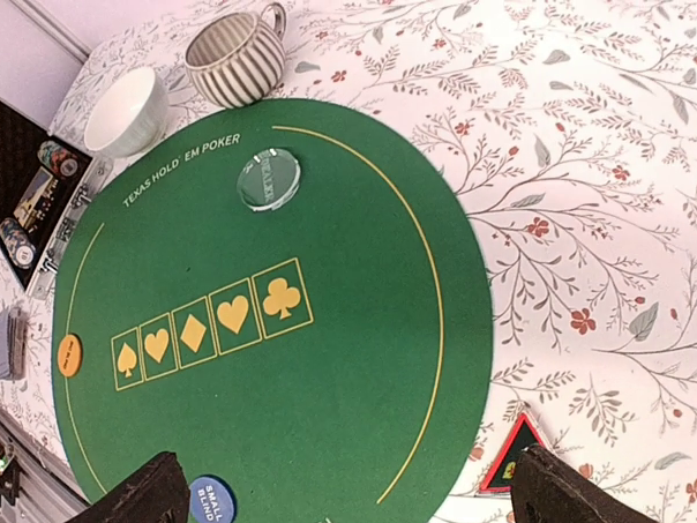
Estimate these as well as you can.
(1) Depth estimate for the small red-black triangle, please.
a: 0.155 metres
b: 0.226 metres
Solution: b
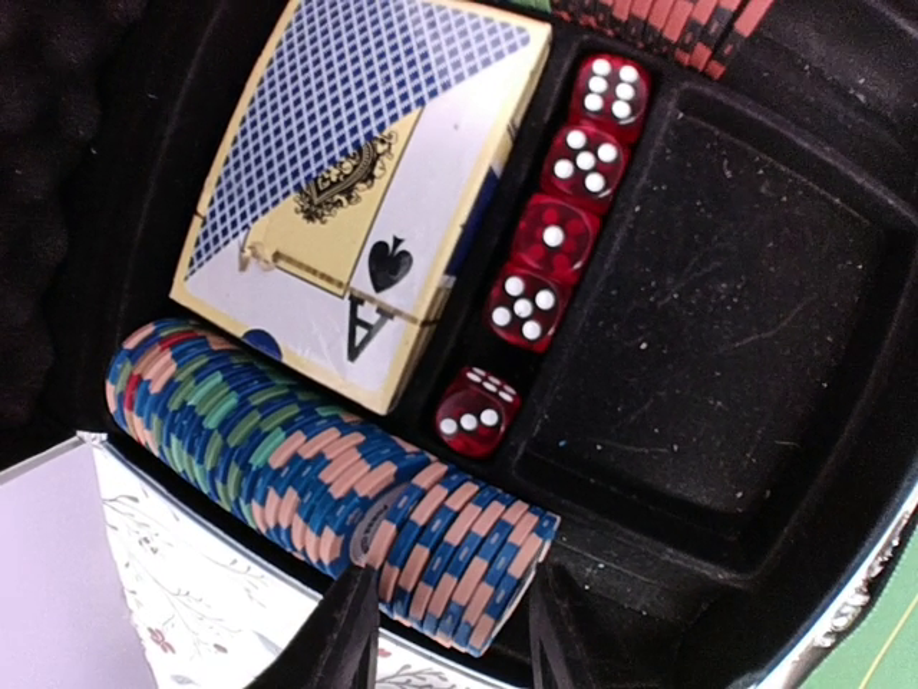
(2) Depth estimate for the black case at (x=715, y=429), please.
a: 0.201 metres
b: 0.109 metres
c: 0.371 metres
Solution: b
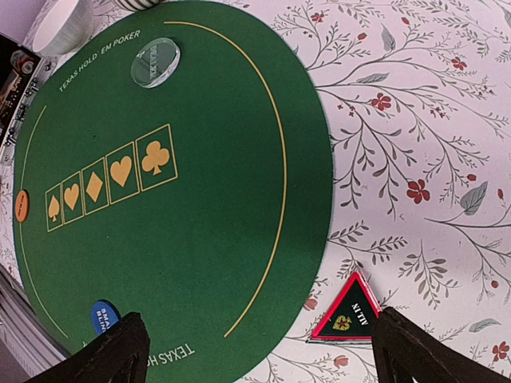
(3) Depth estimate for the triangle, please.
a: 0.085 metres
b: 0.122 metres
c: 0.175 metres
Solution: c
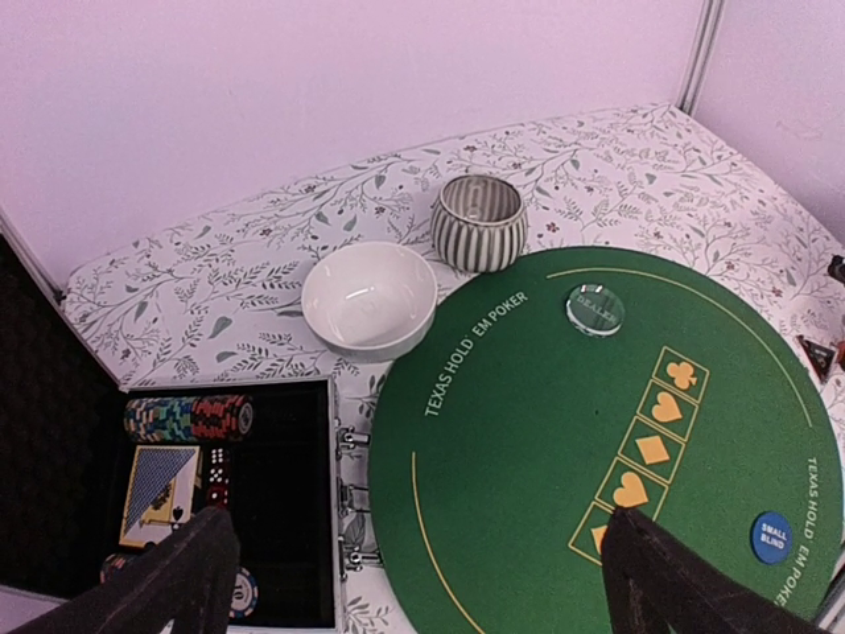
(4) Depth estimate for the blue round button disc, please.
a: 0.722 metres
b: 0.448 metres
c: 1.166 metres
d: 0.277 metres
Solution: d
